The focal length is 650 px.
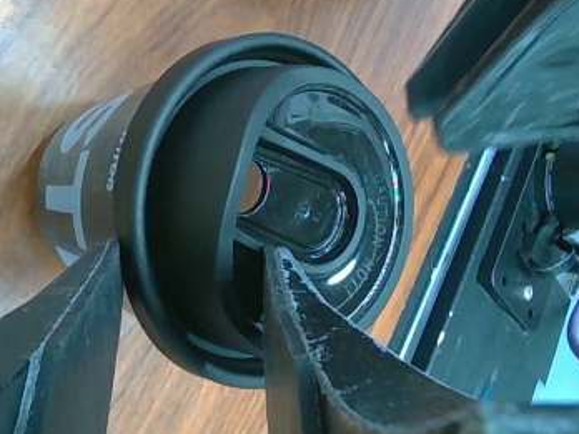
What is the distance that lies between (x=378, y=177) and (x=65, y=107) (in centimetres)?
11.4

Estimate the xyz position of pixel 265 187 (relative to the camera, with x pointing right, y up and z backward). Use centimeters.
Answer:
(-0.6, 0.7, -15.1)

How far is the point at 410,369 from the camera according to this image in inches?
3.43

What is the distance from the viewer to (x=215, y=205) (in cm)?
13.0

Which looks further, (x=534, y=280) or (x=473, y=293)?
(x=534, y=280)

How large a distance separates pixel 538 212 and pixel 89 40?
0.325 meters

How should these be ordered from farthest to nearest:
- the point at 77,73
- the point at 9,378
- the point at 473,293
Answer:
the point at 473,293, the point at 77,73, the point at 9,378

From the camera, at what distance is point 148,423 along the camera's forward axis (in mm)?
252

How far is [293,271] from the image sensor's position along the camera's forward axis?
0.421 ft

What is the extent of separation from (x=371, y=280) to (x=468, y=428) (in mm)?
131

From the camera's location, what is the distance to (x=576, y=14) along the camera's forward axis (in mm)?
168

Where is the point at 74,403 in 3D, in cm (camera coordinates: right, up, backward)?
(-3.3, -2.8, -9.8)

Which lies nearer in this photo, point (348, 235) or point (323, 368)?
point (323, 368)

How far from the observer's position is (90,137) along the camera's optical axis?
177 millimetres

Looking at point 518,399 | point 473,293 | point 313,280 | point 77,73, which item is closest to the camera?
point 313,280

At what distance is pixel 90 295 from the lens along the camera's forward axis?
0.111 m

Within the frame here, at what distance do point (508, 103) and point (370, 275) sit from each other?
6.1 cm

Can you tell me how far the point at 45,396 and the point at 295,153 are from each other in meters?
0.083

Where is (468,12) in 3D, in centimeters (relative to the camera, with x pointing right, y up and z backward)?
(5.3, 6.1, -19.3)

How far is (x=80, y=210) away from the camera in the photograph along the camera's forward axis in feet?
0.557

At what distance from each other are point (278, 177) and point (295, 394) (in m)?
0.076

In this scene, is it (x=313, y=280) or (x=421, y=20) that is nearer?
(x=313, y=280)

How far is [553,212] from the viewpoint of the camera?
441mm
